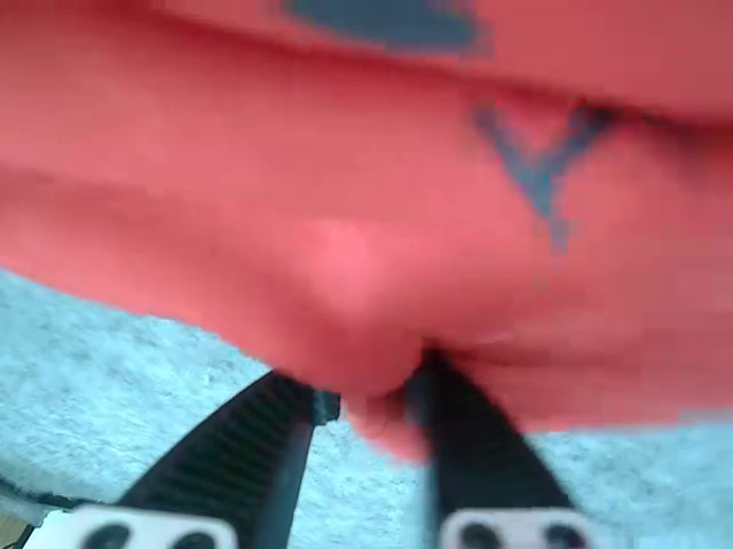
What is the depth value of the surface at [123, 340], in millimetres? 130 mm
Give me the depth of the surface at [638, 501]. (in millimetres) 136 mm
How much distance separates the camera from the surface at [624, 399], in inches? 4.1 in
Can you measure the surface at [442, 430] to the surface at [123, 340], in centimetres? 8.4 cm
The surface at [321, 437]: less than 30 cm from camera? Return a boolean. true
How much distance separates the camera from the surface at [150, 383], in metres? 0.143 m
